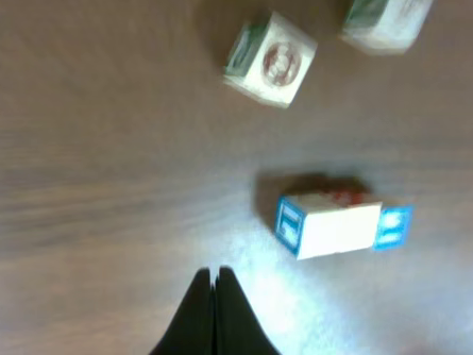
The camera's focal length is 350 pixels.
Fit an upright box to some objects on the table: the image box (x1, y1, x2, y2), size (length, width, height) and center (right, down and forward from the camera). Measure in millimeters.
green and white block: [224, 13, 317, 107], [56, 41, 31], [21, -70, 194] mm

